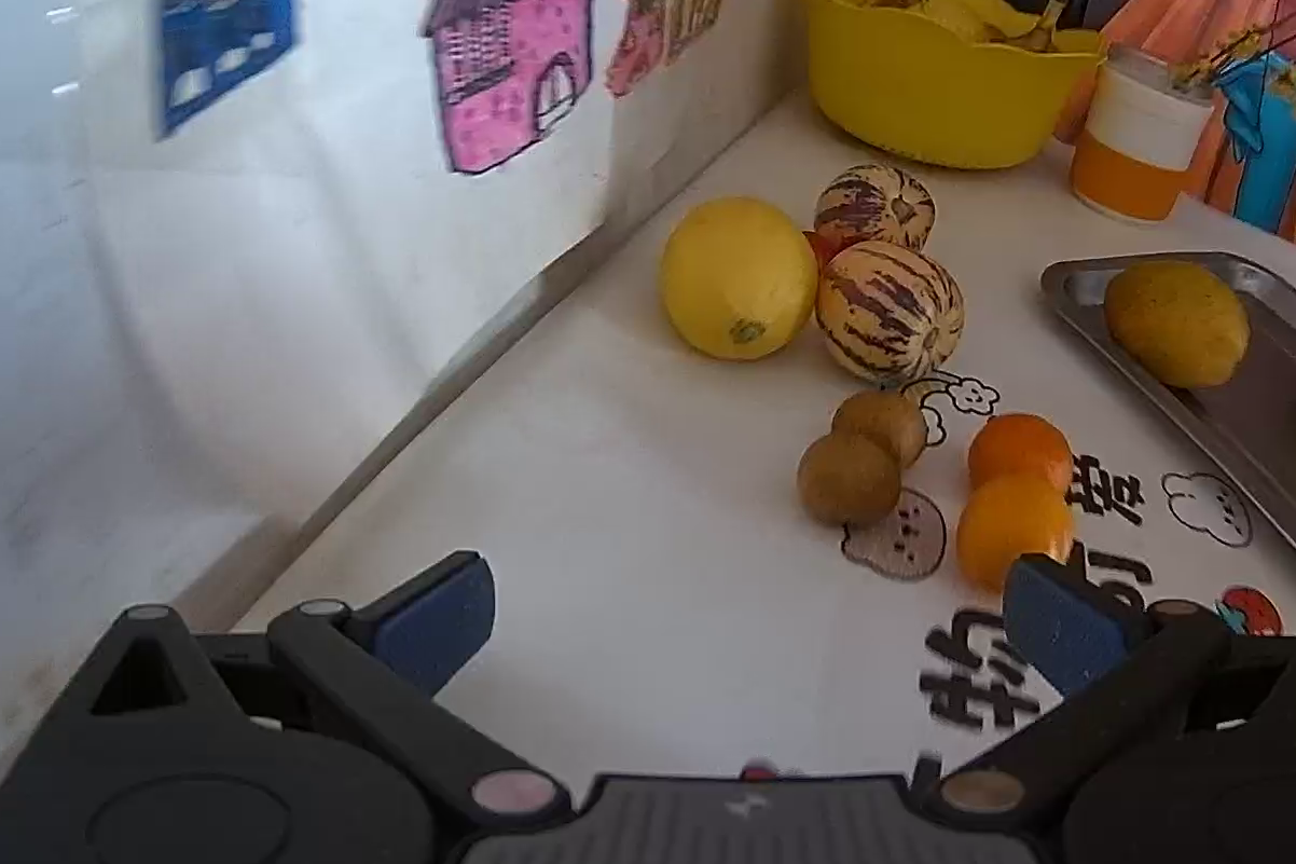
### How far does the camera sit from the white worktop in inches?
8.0 inches

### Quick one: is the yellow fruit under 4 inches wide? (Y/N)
Y

